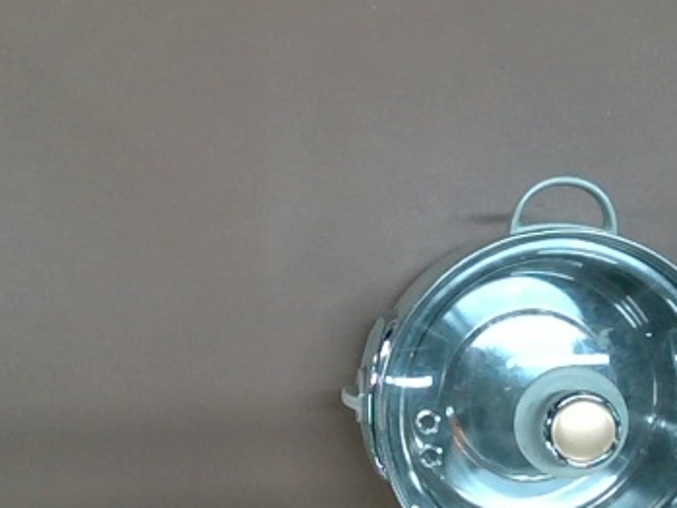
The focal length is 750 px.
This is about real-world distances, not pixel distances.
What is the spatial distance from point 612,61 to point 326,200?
25.7 cm

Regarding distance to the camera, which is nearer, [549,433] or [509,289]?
[549,433]

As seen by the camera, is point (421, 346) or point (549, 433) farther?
point (421, 346)

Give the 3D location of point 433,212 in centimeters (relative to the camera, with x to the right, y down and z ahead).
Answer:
(7.8, -3.3, 61.0)

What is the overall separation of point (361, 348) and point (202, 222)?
0.163 m

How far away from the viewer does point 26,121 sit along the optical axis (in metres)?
0.632

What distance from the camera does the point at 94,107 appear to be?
0.630m

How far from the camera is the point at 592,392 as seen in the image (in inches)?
16.65

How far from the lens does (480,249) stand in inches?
18.77

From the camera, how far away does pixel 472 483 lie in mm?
539

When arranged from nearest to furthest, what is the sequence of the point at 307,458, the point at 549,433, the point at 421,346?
1. the point at 549,433
2. the point at 421,346
3. the point at 307,458

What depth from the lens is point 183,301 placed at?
2.023ft

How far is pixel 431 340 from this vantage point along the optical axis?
0.551m

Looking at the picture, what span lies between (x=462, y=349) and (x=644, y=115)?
24.5cm

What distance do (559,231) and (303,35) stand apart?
273mm

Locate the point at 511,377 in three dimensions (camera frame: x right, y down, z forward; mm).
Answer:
(132, 94, 561)

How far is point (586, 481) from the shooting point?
51.7 centimetres

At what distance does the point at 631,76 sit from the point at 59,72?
0.459 m

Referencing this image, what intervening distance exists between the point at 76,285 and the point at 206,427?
0.155 metres

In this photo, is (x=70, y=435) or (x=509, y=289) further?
(x=70, y=435)

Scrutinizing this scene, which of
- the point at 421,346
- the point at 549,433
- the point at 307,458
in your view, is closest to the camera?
the point at 549,433

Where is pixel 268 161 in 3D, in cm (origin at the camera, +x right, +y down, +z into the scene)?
(-5.5, -7.2, 62.0)

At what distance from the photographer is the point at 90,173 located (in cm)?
62.7
